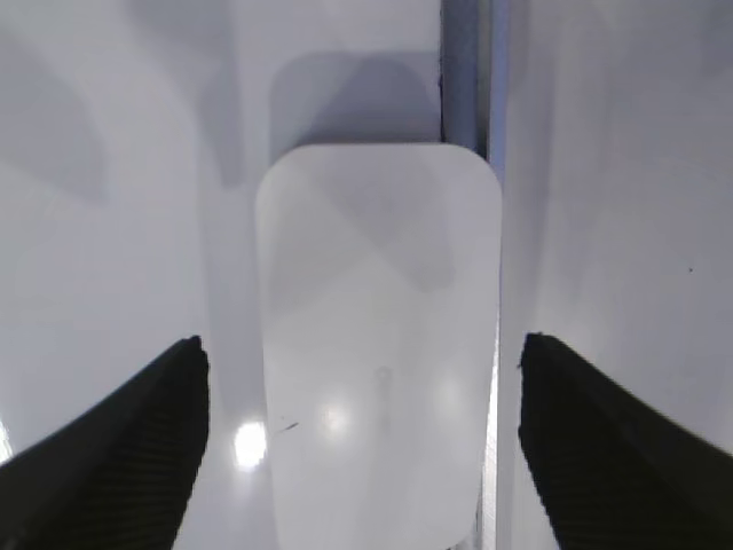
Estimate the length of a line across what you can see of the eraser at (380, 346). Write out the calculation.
Real span ~ 6.2 cm
Opposite edges: (263, 346), (496, 346)
Apparent span = 496 - 263 = 233 px
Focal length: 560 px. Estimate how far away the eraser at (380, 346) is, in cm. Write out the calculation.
Distance from the camera = focal length * real span / apparent span = 560 * 6.2 / 233 = 14.9 cm
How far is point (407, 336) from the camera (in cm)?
14.9
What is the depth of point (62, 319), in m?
0.17
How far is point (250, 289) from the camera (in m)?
0.18
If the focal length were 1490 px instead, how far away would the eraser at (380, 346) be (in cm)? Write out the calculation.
Distance from the camera = focal length * real span / apparent span = 1490 * 6.2 / 233 = 39.6 cm
